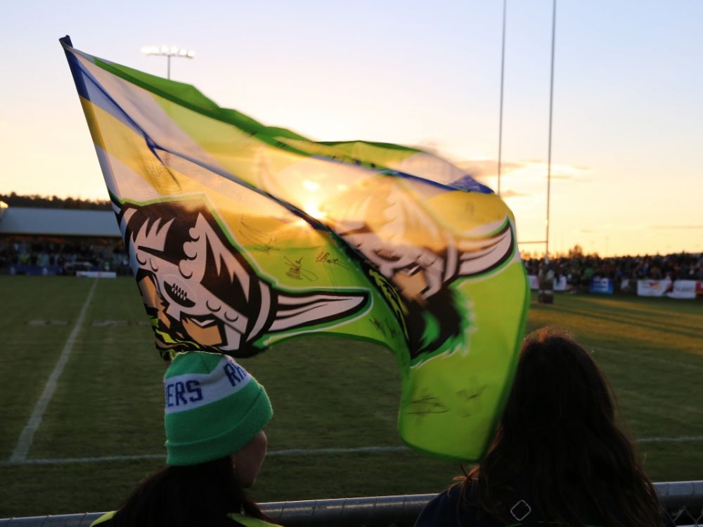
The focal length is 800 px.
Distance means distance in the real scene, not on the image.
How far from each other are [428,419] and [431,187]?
2.11 ft

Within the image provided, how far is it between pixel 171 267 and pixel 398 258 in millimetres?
720

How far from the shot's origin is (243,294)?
8.21 feet

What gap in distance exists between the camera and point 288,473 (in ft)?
21.5

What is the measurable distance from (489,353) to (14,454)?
6.16 meters

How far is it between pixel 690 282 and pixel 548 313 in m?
15.2

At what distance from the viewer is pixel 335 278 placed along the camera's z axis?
2.51 meters

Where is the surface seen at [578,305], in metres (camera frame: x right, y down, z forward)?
(8.23, 1.51, 28.65)

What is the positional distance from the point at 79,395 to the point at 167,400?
8607 millimetres

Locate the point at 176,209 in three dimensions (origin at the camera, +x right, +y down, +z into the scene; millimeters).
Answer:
(-556, -173, 2550)

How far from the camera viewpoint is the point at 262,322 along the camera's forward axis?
2489 mm

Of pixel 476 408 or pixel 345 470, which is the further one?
pixel 345 470

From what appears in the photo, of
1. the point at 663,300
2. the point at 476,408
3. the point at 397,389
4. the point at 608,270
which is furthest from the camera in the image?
the point at 608,270

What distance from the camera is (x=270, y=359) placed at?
43.3 ft

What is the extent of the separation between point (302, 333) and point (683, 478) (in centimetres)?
521

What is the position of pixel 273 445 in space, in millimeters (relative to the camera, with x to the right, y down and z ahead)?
(-724, 1703, 7483)

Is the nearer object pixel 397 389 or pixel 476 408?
pixel 476 408

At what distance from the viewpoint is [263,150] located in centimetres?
250

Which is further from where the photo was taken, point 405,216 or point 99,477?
point 99,477

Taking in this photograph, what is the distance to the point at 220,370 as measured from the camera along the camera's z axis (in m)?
1.90

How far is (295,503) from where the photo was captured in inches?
102

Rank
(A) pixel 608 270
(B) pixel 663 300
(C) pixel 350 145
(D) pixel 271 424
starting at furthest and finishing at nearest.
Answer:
(A) pixel 608 270
(B) pixel 663 300
(D) pixel 271 424
(C) pixel 350 145

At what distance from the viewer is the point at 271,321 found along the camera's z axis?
2.50m
